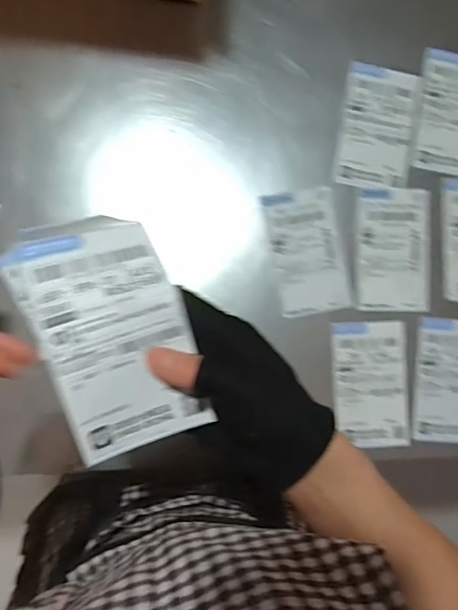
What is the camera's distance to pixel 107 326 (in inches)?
10.74

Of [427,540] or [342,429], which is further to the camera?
[342,429]

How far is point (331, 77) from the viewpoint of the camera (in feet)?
1.724

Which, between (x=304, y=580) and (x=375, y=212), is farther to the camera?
(x=375, y=212)

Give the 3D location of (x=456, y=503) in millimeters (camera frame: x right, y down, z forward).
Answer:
(648, 563, 1336)

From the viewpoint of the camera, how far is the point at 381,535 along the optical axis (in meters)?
0.299

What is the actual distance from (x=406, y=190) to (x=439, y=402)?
0.230 metres

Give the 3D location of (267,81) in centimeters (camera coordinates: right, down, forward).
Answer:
(4.2, -23.7, 53.4)

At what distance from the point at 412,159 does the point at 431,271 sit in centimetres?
12.3

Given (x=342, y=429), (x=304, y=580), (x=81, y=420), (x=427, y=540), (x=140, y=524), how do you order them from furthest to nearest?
(x=342, y=429) → (x=140, y=524) → (x=427, y=540) → (x=81, y=420) → (x=304, y=580)

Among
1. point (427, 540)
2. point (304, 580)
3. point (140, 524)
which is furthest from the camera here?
point (140, 524)

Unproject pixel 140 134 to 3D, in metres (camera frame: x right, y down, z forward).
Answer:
(-0.095, -0.182, 0.539)

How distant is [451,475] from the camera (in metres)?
1.347

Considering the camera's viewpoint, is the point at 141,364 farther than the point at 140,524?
No

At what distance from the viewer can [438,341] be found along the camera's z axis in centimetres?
51.8

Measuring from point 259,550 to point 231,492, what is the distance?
0.291m

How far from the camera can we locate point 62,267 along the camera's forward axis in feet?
0.906

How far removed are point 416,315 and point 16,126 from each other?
0.455m

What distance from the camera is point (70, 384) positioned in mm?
266

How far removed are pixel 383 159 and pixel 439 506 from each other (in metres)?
1.199

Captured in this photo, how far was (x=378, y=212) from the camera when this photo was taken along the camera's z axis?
20.58 inches

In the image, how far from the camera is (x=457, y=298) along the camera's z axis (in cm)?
51.8

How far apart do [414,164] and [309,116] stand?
4.88 inches
